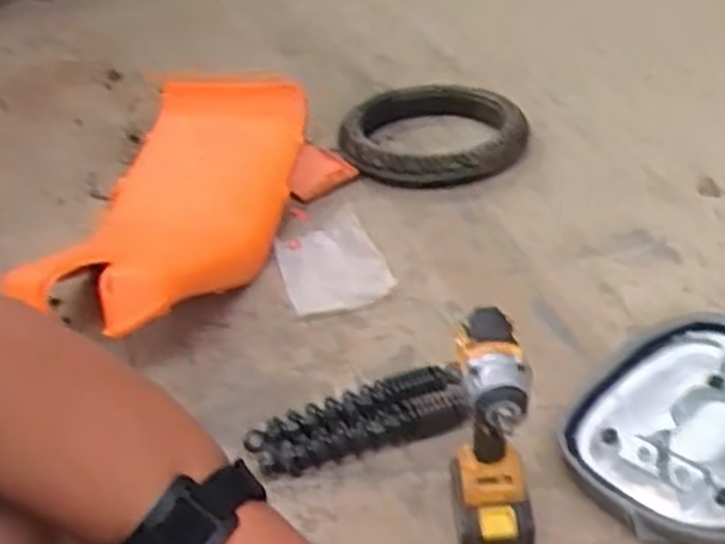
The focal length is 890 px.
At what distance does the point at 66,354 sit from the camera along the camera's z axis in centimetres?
42.3

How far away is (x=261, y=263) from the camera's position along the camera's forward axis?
1465 mm

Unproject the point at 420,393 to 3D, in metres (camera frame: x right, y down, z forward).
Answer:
(0.071, 0.151, 1.100)

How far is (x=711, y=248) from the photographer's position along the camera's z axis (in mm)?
1416

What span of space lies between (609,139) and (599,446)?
36.41 inches

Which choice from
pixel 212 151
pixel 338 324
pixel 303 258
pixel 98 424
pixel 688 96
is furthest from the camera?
pixel 688 96

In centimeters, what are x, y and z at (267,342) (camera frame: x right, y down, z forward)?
(-13.5, 10.0, 127.8)

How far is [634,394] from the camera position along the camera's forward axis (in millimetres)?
1101

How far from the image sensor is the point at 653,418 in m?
1.08

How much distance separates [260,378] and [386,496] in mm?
275

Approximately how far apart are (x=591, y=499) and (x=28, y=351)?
0.73m

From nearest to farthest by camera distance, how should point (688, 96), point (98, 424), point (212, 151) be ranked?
point (98, 424), point (212, 151), point (688, 96)

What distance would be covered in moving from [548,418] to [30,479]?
78.9cm

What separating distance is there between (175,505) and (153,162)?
4.165 feet

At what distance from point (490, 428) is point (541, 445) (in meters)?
0.27

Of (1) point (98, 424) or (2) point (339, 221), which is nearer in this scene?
(1) point (98, 424)

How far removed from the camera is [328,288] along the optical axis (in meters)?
1.36

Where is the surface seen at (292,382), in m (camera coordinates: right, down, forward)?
(-0.094, 0.150, 1.208)

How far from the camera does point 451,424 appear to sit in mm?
1094

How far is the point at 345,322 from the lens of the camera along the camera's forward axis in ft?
4.26

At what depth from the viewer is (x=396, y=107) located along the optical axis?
5.845 ft

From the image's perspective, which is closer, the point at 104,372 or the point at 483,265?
the point at 104,372

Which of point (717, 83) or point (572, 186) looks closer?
point (572, 186)
